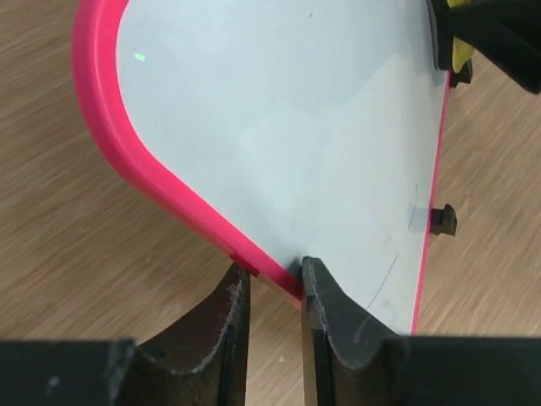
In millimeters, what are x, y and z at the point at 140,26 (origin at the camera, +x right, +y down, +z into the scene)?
(-26, -35, 92)

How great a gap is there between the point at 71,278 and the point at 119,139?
18.9 cm

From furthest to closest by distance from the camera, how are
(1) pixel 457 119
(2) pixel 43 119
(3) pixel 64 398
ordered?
(1) pixel 457 119 → (2) pixel 43 119 → (3) pixel 64 398

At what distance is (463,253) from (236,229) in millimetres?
298

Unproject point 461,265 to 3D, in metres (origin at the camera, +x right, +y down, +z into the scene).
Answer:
(0.152, 0.050, 0.357)

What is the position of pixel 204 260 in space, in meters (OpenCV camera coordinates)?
(-0.040, 0.035, 0.280)

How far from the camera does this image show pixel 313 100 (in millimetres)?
160

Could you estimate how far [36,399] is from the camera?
0.103 ft

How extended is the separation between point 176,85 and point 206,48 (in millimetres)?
15

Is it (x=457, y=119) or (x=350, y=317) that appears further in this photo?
(x=457, y=119)

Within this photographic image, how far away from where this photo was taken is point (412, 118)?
27.7cm

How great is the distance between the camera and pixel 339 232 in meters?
0.18

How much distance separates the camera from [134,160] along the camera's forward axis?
0.09 m

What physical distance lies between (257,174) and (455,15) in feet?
0.76

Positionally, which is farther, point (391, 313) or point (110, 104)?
point (391, 313)

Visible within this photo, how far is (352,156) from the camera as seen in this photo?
0.642 ft

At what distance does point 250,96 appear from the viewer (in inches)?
4.93

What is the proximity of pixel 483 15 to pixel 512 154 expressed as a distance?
184mm

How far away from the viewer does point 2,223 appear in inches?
9.59

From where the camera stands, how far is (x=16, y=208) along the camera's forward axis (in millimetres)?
248

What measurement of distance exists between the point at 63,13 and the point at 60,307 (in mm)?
178

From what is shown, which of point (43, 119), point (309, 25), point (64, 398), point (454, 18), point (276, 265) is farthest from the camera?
point (454, 18)
